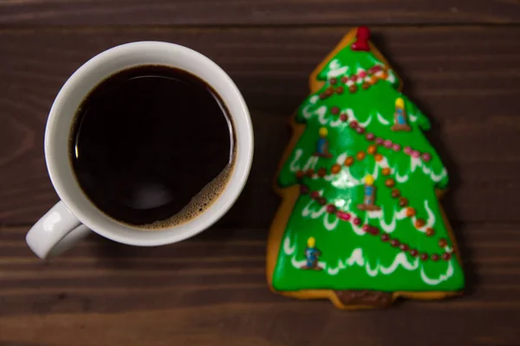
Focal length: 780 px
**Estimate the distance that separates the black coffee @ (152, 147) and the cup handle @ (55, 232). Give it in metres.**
~0.054 m

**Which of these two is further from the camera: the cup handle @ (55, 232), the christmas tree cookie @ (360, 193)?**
the christmas tree cookie

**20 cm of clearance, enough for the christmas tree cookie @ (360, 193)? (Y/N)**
Y

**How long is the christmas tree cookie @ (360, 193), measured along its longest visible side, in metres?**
~0.127 m

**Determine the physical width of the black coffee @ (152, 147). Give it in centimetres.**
~6.9 cm

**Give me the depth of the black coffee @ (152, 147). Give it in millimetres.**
~331 mm

